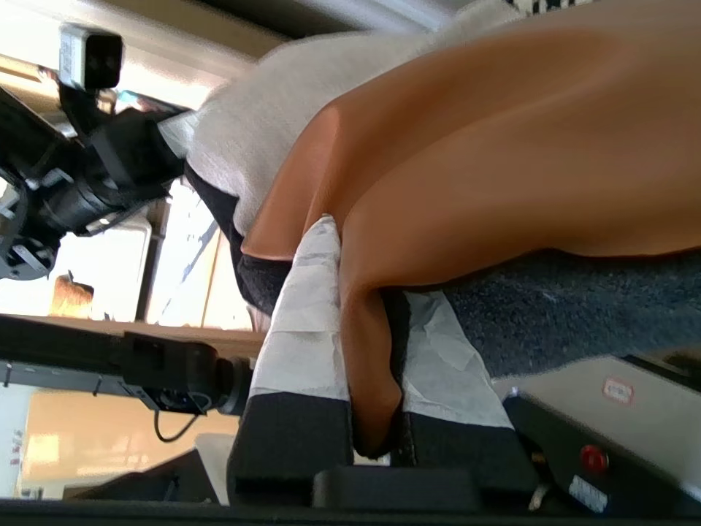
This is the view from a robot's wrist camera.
the spot at pixel (665, 386) depth (from camera) ... 0.50 meters
camera depth of the spot at pixel (343, 182) ... 0.16 meters
the spot at pixel (682, 383) distance to camera ... 0.49 meters
farther of the spot at pixel (97, 199) and the spot at pixel (684, 468) ... the spot at pixel (684, 468)
